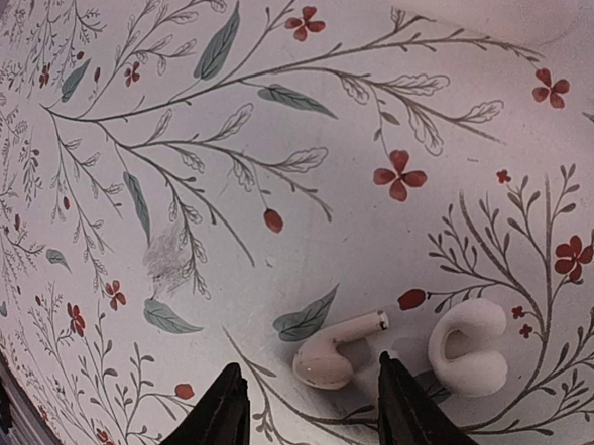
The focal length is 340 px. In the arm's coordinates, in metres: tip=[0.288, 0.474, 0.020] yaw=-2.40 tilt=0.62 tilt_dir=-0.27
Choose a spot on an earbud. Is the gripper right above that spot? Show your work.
Earbud: pixel (478, 374)
Spot straight below the gripper: (315, 373)
Offset right in the picture: about 0.047 m
Offset up in the picture: about 0.005 m
Picture right, in the arm's axes = (cos(yaw), sin(yaw)) = (cos(-2.40), sin(-2.40)) = (-0.737, -0.675)
Picture up, in the arm's axes = (-sin(yaw), cos(yaw)) = (0.675, -0.737)
Move = offset right * picture right + offset up * picture up = 0.047 * (-0.737, -0.675) + 0.005 * (0.675, -0.737) = (-0.031, -0.035) m
Goal = tip + move = (0.288, 0.474) + (-0.031, -0.035) = (0.257, 0.439) m
Length of the move = sqrt((-0.031)^2 + (-0.035)^2) = 0.047 m
Lined up (within 0.02 m)? 0.047 >= 0.02, so no
